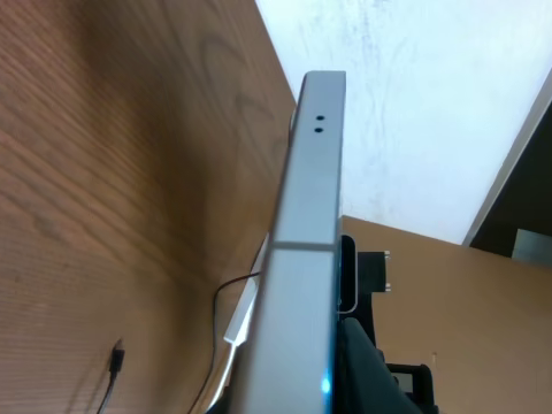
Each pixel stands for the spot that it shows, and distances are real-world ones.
Straight-line distance, point x=7, y=98 to point x=213, y=61: twenty-two centimetres.
Point x=531, y=277 has a depth from the camera of eighty-nine centimetres.
Of point x=213, y=61 and point x=7, y=98, the one with the larger depth is point x=213, y=61.
Seen from the camera, point x=39, y=331 lies at a depth of thirty-four centimetres.
